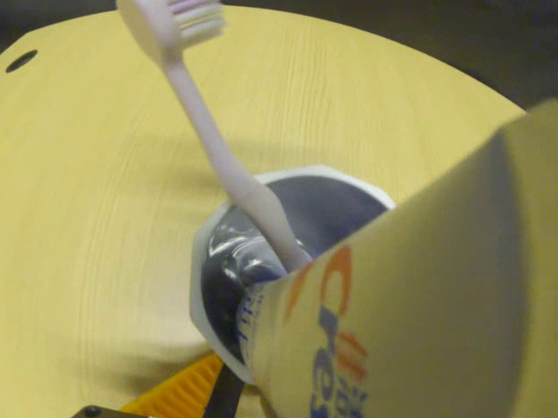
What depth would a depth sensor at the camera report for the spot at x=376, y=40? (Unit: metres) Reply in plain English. It's roughly 0.350 metres from the lens.
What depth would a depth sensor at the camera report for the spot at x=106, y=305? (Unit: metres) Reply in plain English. It's roughly 0.166 metres from the lens.
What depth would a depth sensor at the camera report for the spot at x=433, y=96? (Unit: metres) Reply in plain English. It's roughly 0.317 metres from the lens.
